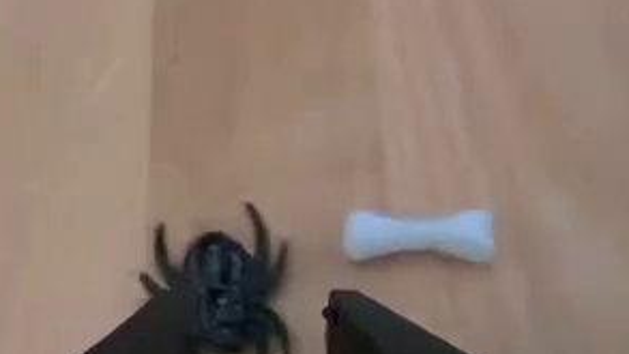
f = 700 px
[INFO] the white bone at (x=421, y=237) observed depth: 12.5 cm.
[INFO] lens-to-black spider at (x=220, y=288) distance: 12.3 cm.
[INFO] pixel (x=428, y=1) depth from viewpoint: 14.8 cm.
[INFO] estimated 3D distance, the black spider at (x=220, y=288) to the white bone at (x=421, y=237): 3.6 cm.
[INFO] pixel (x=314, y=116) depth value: 14.0 cm.
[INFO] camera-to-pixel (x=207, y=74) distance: 14.8 cm.
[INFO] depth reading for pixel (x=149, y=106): 14.6 cm.
